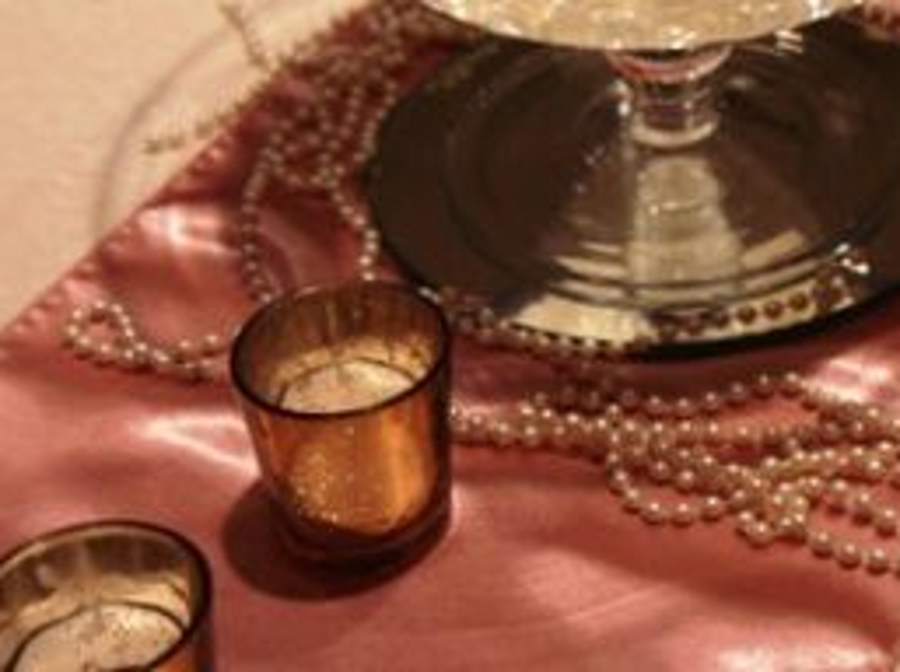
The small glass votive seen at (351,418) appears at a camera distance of 4.0 ft.
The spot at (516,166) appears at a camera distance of 4.7 ft.
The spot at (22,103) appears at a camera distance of 4.9 ft.
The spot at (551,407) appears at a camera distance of 4.3 ft.
